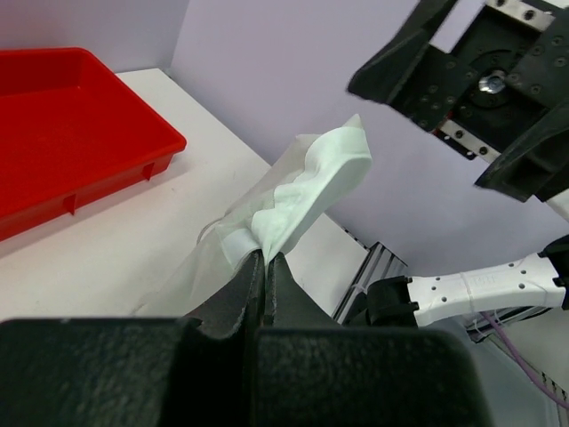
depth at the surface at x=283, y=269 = 11.7 centimeters
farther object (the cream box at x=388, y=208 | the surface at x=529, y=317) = no cream box in this image
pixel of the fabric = x=312, y=181
